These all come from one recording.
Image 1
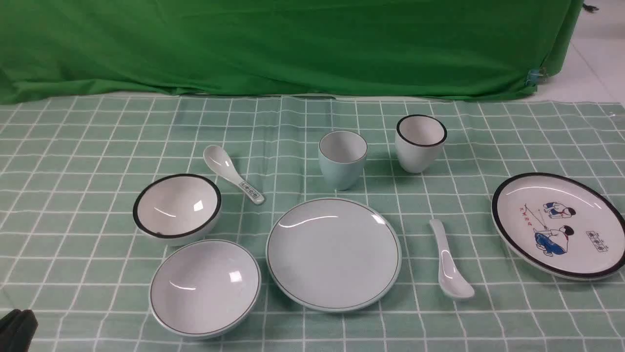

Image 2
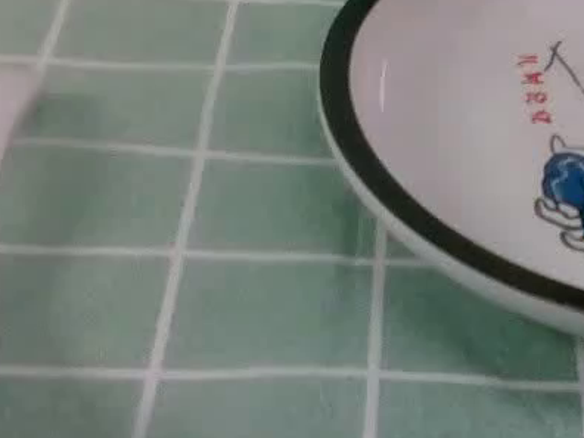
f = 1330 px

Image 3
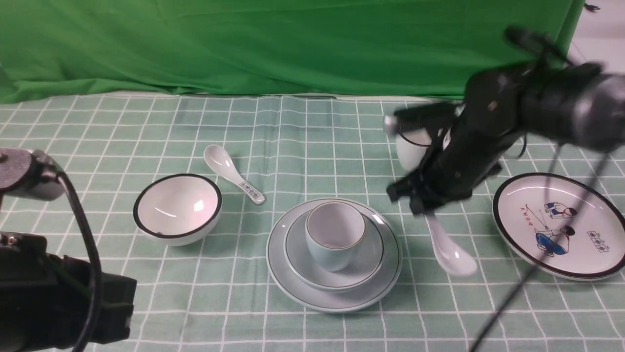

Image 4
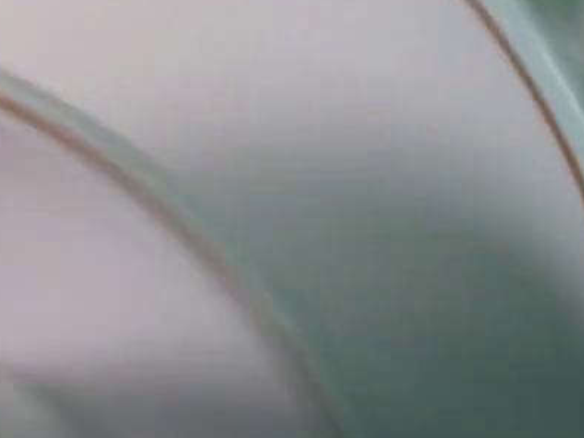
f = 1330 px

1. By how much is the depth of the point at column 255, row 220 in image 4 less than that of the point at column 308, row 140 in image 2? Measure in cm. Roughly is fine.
20 centimeters
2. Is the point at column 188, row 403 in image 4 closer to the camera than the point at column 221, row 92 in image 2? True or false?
true
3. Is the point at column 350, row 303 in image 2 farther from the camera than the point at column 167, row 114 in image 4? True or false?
true
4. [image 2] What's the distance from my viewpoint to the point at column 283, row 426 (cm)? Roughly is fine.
approximately 29 centimeters
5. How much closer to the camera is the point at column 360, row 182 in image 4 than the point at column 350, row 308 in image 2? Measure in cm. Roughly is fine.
16 centimeters
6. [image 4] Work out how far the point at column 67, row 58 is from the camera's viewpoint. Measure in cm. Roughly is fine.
approximately 17 centimeters
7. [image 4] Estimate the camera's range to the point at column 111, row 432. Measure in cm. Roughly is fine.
approximately 17 centimeters
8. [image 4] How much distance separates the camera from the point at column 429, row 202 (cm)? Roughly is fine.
approximately 16 centimeters
